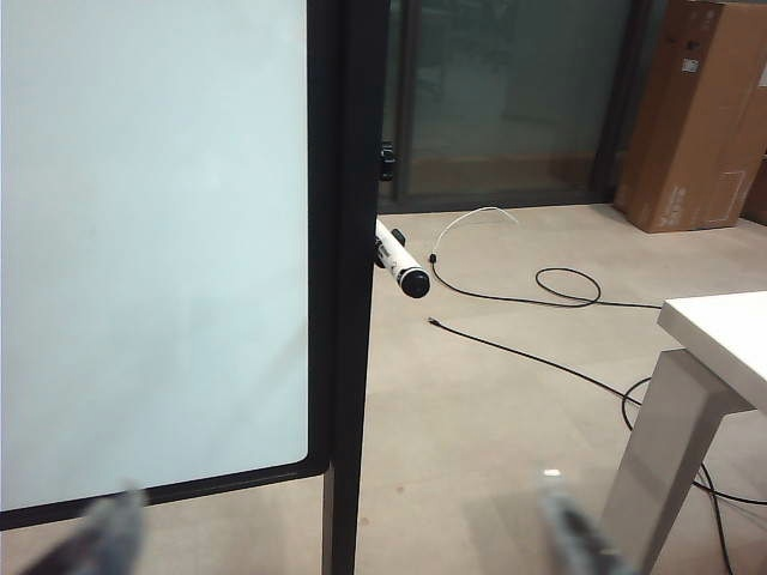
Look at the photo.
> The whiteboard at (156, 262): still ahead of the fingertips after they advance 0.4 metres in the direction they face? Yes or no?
no
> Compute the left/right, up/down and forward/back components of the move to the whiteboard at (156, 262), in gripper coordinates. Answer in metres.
The TCP reaches the whiteboard at (156, 262) after a tool-frame translation of 0.117 metres to the left, 0.058 metres down and 0.186 metres forward.
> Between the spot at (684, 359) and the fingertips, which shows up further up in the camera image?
In the camera image, the spot at (684, 359) appears further up.
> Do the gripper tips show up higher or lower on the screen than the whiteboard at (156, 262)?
The gripper tips are lower in the picture.
